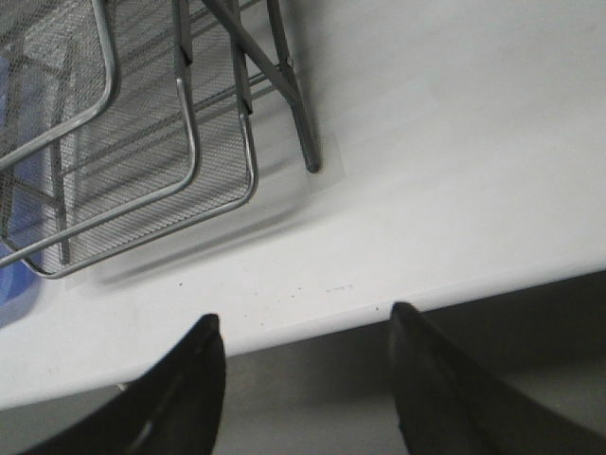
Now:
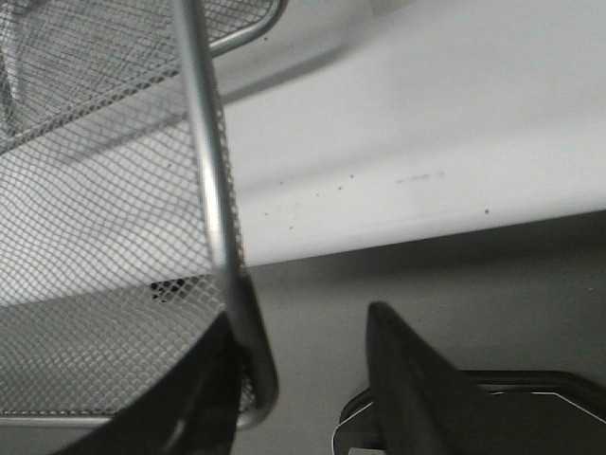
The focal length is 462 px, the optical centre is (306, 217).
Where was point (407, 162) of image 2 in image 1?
[332, 279]
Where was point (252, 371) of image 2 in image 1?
moved
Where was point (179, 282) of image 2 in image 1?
hidden
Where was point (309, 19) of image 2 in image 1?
[274, 192]
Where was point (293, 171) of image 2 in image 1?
[263, 286]
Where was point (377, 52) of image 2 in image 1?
[314, 213]
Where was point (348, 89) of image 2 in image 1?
[297, 234]
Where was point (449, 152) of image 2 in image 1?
[355, 272]
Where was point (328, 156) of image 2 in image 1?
[285, 276]
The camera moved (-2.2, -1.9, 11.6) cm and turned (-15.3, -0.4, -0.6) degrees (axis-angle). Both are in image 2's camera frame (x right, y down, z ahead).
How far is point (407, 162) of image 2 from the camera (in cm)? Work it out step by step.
Match in image 1: (332, 279)
Lens distortion: small
Corrected for the turn = (332, 279) rotated by (15.3, 0.4, 0.6) degrees = (335, 155)
Parallax in x = 335 - 407 = -72 px
Pixels from centre = 335 - 306 = 29 px
Depth = (focal length * move right - pixels from centre * move ahead) / parallax = (462 * (-2.2) - 29 * 11.6) / (-72) = (-1016.4 - 336.4) / (-72) = -1352.8 / (-72) = 18.8 cm
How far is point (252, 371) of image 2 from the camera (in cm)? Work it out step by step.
Match in image 1: it moved, so can't triangulate
Depth ~ 10.1 cm
